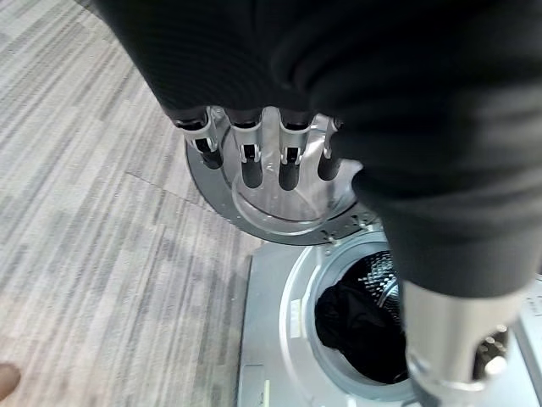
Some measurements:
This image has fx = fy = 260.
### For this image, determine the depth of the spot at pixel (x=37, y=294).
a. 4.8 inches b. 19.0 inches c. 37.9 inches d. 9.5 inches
b. 19.0 inches

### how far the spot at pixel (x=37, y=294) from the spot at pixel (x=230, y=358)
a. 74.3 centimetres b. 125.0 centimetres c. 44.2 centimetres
c. 44.2 centimetres

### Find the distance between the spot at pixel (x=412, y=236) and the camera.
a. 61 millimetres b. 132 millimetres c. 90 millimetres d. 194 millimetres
a. 61 millimetres

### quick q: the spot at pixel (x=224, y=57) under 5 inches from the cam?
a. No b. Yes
b. Yes

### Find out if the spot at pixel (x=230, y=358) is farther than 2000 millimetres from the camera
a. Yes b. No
b. No

